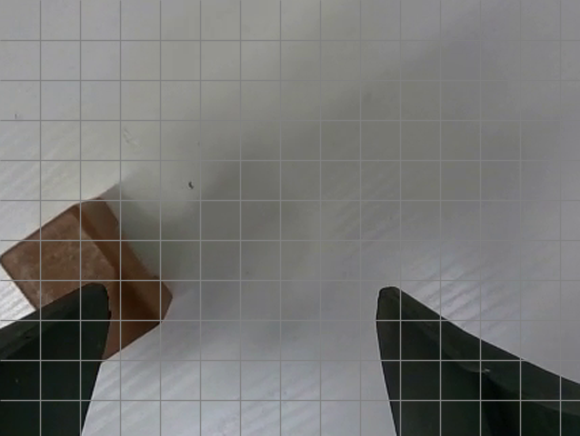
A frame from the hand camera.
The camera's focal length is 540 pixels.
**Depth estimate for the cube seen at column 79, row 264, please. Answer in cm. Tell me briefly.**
15.7cm, roughly.

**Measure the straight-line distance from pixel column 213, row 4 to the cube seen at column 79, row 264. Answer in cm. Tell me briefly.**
Best guess: 9.5cm.

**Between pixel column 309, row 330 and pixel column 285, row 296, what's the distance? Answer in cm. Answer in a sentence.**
It's about 1.5cm.

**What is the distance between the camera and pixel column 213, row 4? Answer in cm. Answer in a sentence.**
I'd estimate 17.7cm.

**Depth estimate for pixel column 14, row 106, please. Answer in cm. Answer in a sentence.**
It's about 17.5cm away.

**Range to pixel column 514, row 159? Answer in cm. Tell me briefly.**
About 19.2cm.

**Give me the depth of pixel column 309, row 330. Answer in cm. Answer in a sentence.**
That's 19.3cm.

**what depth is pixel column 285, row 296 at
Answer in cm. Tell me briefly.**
Looks like 19.1cm.

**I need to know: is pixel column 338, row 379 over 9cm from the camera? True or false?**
True

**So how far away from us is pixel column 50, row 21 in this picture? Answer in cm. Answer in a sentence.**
It's 17.3cm away.

